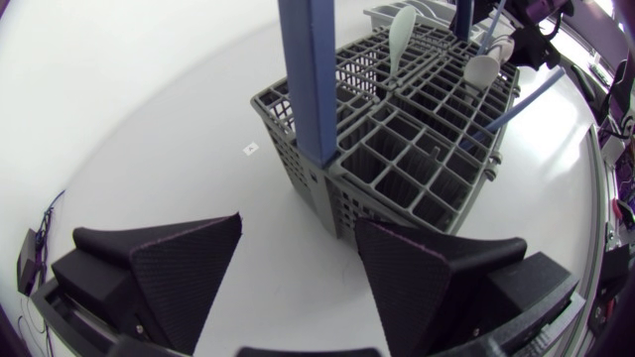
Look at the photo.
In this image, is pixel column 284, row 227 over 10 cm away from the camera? yes
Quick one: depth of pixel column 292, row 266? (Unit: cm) I'd estimate 19.4 cm.
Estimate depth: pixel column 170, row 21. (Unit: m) It's 0.390 m away.
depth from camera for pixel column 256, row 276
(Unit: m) It's roughly 0.191 m from the lens.
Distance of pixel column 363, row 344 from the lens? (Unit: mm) 140 mm, roughly.
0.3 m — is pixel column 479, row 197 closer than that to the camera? yes
